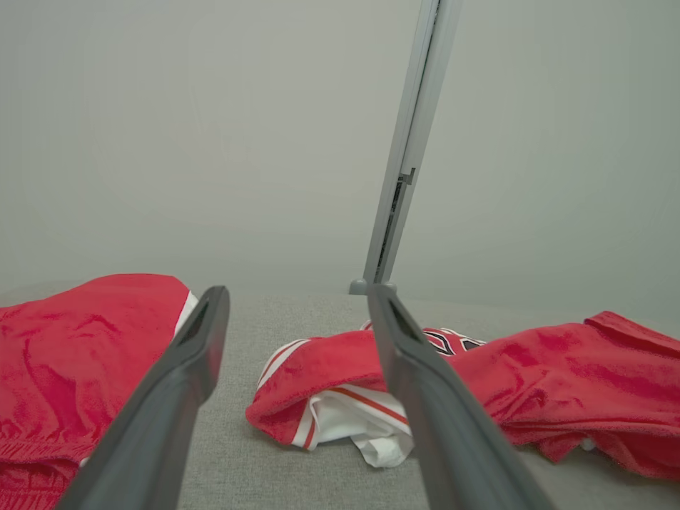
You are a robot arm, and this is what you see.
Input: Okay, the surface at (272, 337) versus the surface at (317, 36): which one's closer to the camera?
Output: The surface at (272, 337).
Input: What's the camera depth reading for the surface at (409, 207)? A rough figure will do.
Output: Approximately 76 centimetres.
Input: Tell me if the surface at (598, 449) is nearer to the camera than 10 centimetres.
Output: no
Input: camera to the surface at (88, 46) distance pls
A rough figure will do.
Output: Around 55 centimetres.
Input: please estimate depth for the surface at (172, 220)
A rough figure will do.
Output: The surface at (172, 220) sits about 68 centimetres away.
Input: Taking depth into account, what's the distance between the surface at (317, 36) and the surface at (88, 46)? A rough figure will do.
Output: Straight line: 39 centimetres.
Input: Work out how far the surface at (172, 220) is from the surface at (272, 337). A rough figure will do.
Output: Roughly 47 centimetres.
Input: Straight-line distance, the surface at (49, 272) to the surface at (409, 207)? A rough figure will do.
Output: Best guess: 78 centimetres.
